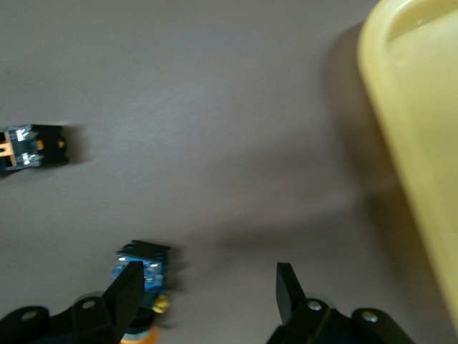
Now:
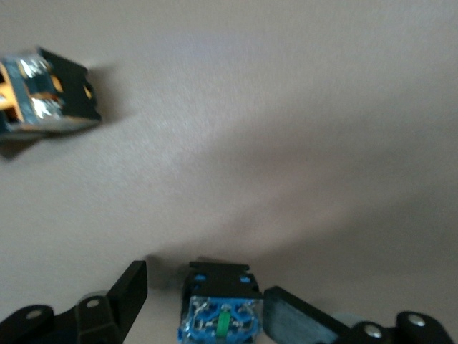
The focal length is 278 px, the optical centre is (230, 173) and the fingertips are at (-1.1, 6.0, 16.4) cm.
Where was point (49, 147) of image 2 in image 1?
[31, 173]
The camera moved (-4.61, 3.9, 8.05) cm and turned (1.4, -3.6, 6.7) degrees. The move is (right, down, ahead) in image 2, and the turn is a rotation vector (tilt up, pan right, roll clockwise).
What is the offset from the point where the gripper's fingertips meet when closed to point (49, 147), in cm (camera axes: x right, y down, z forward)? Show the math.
Same point in image 1: (31, 173)
Lens distortion: small
Without the rotation = (31, 173) rotated by (-1.4, 3.6, -6.7) degrees = (58, 201)
Parallax in y = 201 − 147 = 54 px
Pixels from centre = 201 − 173 = 28 px
Depth = (focal length × move down − pixels from centre × move ahead) / parallax = (278 × 3.9 − 28 × 8.05) / 54 = (1084.2 − 225.4) / 54 = 858.8 / 54 = 15.9 cm
Right of the camera ≈ -10.6 cm
Down from the camera ≈ -1.4 cm
From the fingertips = (right, down, depth) − fingertips = (-10.6, -1.4, 15.9) − (-1.1, 6.0, 16.4) = (-9.5, -7.4, -0.5) cm
Would the fingertips close on that exact spot? no
